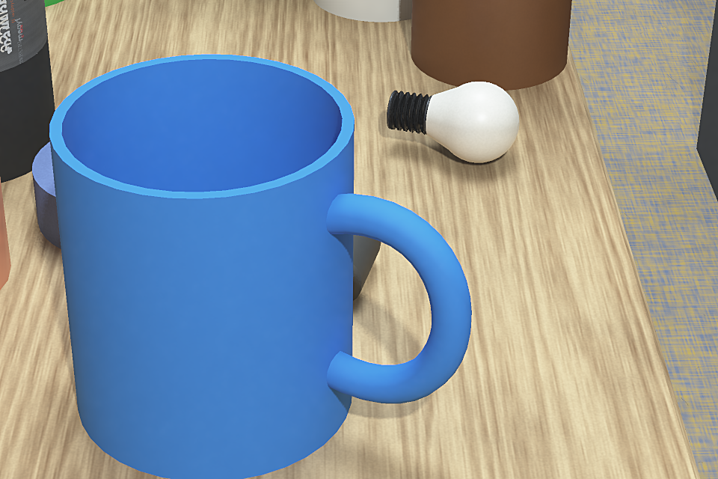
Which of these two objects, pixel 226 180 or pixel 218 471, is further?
pixel 226 180

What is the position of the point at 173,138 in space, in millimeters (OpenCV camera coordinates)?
(-51, -27, 452)

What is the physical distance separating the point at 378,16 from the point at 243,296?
285 mm

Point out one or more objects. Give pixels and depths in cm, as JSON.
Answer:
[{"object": "bulb", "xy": [460, 119], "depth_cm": 55.0}]

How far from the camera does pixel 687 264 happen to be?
170.3cm

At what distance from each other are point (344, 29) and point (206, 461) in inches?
10.80

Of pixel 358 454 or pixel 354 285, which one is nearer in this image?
pixel 358 454

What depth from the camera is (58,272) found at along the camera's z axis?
50.8 cm

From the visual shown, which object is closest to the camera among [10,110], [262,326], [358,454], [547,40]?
[262,326]

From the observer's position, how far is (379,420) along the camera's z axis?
0.447 m

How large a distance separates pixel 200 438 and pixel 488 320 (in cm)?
10.8

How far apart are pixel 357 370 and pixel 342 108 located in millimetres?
67

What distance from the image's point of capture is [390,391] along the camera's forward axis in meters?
0.420

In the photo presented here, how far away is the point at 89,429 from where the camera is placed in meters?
0.439

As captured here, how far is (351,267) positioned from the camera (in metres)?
0.429

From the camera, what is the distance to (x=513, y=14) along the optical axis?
23.48 inches

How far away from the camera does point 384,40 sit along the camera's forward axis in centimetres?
64.8

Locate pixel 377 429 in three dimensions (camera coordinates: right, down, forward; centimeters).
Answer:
(0.5, 5.1, 44.4)
